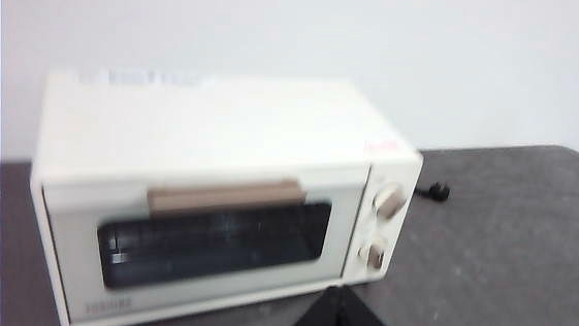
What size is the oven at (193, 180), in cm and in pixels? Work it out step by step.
Physical size ≈ 35.4 cm
Edges: (35, 209), (406, 142)
Size in pixels = √((406 - 35)² + (209 - 142)²) = 377 px
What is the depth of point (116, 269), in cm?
43.9
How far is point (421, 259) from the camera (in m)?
0.691
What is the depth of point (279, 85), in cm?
58.7
